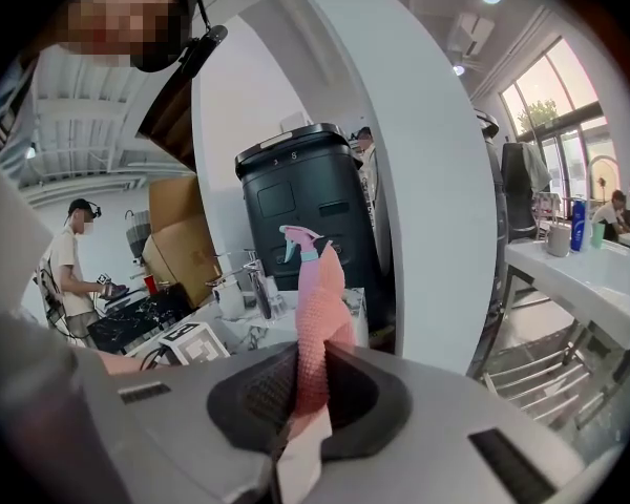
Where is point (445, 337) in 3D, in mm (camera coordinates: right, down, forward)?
(310, 196, 279)

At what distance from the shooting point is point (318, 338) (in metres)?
0.09

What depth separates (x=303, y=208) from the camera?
0.60 meters

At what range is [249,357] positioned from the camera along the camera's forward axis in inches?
2.65

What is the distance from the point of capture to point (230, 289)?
0.38 metres

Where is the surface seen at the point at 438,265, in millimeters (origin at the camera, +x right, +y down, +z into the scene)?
(238, 22, 260)

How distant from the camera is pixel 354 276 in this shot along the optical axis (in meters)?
0.63

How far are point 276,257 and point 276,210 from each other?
7.87 inches

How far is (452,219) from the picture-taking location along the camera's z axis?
0.770 ft

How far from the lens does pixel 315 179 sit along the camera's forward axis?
578 millimetres

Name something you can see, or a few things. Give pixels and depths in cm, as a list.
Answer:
- cloth (315,303): 10.1 cm

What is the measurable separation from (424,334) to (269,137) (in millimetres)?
1690

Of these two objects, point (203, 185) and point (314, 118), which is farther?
point (314, 118)

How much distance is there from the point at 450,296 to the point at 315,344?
1.092ft

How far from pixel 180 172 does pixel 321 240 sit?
3.35 m

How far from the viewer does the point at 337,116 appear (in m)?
3.86

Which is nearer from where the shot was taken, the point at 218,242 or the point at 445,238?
the point at 445,238

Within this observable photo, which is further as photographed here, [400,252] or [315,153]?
[315,153]
